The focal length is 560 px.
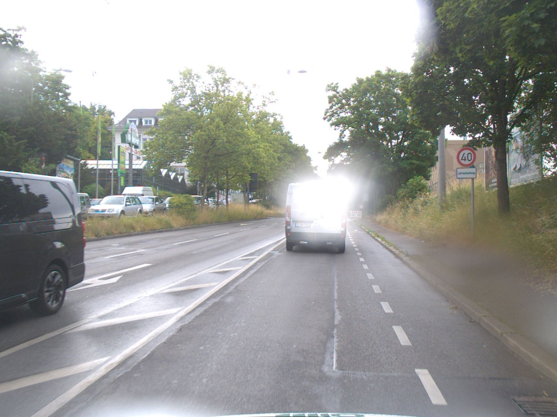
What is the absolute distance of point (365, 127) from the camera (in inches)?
2269

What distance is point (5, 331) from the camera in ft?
21.3

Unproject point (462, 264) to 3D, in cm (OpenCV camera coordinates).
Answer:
(448, 130, 1356)

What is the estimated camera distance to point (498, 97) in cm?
1731

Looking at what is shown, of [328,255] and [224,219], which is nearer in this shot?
[328,255]

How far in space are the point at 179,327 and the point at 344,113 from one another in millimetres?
60390

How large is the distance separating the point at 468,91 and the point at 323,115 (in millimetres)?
40358

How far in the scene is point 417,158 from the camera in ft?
185

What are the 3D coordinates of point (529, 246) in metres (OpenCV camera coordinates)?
(5.12, 0.73, 11.38)

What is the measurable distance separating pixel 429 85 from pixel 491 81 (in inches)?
84.5

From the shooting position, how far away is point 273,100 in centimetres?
5990

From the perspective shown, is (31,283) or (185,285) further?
(185,285)

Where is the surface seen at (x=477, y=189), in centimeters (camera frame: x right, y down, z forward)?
(965, -88, 2705)

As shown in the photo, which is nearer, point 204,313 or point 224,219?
point 204,313

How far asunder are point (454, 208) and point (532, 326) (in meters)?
18.7

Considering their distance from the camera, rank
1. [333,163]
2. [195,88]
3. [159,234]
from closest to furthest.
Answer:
[159,234], [195,88], [333,163]

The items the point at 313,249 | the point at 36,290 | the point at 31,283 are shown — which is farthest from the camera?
the point at 313,249

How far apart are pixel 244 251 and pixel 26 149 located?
26.8 metres

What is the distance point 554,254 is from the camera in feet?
32.7

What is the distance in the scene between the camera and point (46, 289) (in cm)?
764

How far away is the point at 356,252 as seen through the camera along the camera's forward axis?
18.2 m

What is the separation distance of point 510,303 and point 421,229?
17515 millimetres

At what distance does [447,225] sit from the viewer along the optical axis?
2089cm
